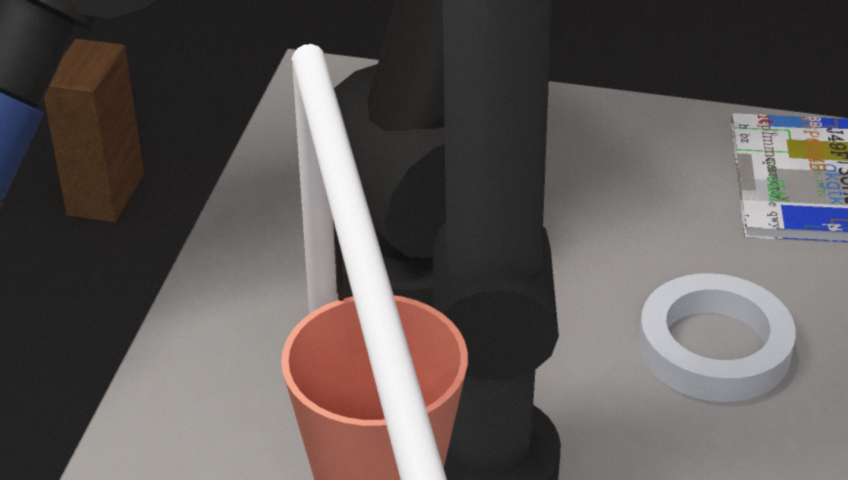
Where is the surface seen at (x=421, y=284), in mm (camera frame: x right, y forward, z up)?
(-2, 1152, -33)

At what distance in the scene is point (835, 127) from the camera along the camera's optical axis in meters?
1.34

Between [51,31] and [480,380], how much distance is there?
0.34 meters

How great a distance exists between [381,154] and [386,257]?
102 millimetres

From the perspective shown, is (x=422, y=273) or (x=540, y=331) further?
(x=422, y=273)

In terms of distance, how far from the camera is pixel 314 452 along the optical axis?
66.0cm

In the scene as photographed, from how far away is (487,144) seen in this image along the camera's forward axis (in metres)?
0.84

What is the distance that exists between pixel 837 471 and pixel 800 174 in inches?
12.58

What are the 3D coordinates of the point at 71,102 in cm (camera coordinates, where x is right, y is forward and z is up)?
(-58.3, 254.5, 22.7)

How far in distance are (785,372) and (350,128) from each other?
14.34 inches

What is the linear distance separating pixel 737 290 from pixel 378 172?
28.9cm

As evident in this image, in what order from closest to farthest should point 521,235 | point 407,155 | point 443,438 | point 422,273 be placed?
point 443,438, point 521,235, point 407,155, point 422,273

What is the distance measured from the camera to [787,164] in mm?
1301

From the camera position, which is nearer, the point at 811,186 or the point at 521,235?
the point at 521,235

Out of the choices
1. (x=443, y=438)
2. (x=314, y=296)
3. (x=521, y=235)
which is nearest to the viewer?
(x=443, y=438)

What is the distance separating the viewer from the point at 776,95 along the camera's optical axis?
3000mm

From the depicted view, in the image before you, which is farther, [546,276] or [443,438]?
[546,276]

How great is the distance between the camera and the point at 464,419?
0.98 metres

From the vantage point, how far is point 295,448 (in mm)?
1072

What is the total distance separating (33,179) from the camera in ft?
9.18

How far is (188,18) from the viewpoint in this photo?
3216 millimetres

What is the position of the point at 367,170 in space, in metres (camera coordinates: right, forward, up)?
(-0.041, 1.110, 0.050)

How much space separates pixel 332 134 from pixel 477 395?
37.4cm
